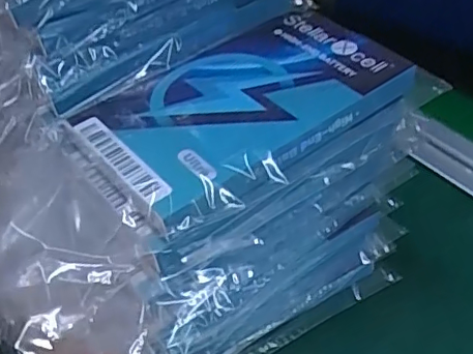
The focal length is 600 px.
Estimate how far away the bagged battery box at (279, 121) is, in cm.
25.5
